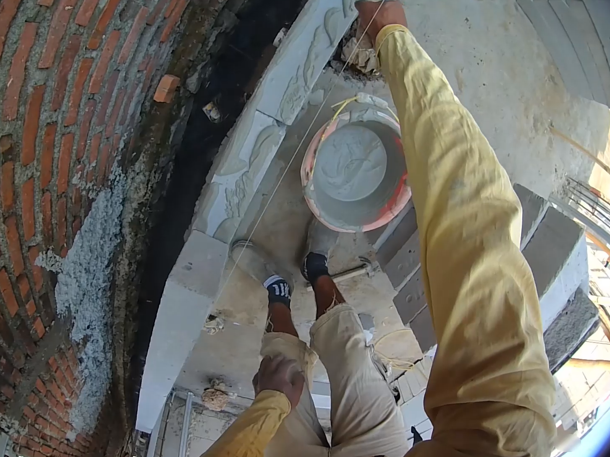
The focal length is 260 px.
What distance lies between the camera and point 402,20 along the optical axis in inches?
10.26

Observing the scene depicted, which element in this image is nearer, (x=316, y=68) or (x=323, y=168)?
(x=316, y=68)

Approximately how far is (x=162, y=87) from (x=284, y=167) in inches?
21.71

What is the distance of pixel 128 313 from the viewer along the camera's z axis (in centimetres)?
144.2

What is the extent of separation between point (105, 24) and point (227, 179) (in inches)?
18.61

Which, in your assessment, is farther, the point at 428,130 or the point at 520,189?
the point at 520,189

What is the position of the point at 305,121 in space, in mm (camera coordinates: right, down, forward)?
(5, -301, 688)

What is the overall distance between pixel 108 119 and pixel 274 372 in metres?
0.799

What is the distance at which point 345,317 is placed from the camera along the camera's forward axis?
0.602m

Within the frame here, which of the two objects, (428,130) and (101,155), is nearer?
(428,130)

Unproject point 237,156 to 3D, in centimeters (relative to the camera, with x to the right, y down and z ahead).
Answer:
(-14.0, -15.0, 51.4)

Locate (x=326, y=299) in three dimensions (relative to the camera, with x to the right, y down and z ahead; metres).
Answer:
(0.059, 0.192, 0.681)

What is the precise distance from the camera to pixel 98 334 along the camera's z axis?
3.291 feet

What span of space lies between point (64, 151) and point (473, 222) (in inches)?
29.41

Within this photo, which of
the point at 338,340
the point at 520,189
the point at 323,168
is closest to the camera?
the point at 520,189

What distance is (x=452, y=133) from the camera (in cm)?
18.8

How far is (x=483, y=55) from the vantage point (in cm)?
58.1

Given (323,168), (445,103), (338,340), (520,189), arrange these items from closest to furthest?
1. (445,103)
2. (520,189)
3. (338,340)
4. (323,168)

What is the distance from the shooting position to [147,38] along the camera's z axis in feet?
1.561

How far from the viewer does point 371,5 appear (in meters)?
0.248

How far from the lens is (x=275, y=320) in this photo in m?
0.709

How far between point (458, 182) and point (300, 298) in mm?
901

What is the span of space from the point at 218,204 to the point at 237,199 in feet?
0.153
